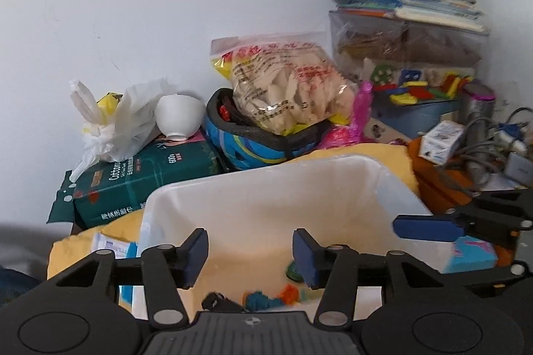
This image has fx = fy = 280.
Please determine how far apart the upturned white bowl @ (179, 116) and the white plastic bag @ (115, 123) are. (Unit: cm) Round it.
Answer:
My estimate is 12 centimetres.
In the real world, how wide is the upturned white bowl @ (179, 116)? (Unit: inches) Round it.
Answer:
Roughly 3 inches.
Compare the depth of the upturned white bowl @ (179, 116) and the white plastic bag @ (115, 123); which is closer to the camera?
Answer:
Going with the white plastic bag.
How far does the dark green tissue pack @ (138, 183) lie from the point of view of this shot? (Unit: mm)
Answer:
It's 414 millimetres away.
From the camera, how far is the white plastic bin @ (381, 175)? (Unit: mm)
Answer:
The camera is 295 millimetres from the white plastic bin @ (381, 175).
